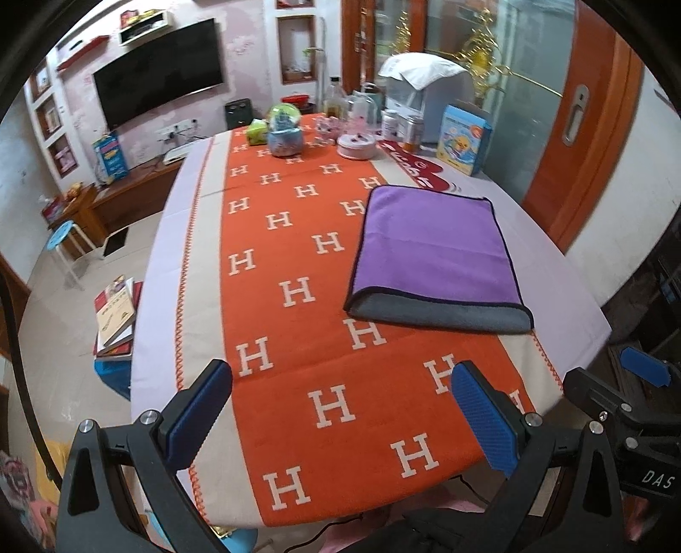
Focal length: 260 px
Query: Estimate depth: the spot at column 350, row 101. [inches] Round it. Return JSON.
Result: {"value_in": 21}
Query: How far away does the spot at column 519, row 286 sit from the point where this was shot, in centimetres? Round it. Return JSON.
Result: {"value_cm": 39}
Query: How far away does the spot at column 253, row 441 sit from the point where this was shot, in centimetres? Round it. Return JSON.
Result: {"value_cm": 26}
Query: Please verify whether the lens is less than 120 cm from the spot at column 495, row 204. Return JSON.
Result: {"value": true}
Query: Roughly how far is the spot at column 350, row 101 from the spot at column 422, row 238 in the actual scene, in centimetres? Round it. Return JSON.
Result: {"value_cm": 40}
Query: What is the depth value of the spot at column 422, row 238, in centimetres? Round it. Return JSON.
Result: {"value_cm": 45}
